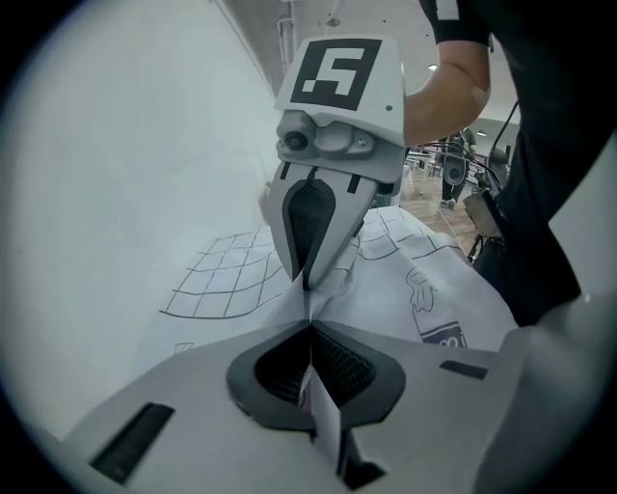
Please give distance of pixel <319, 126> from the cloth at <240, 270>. 27.7 cm
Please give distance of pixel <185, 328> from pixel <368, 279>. 31.2 cm
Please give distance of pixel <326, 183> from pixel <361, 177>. 2.8 cm
